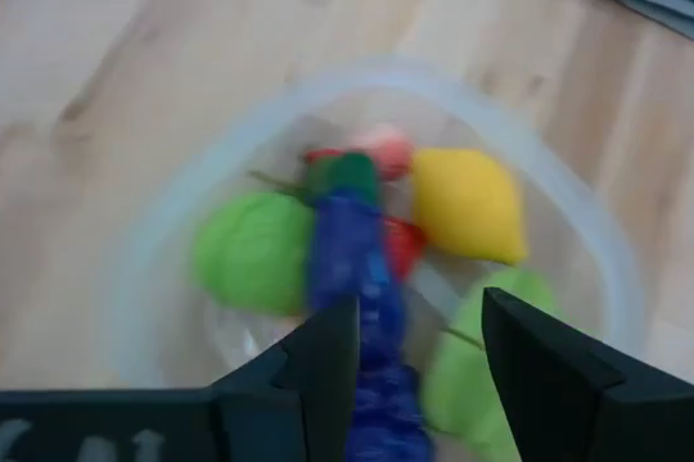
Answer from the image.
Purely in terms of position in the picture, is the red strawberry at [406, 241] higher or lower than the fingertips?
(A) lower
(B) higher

(B)

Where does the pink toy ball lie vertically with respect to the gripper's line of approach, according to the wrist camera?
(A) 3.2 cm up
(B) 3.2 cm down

(A)

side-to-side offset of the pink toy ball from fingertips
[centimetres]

0.9 cm left

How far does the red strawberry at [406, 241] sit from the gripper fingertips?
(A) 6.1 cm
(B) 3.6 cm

(A)

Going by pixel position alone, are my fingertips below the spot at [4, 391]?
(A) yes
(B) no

(B)

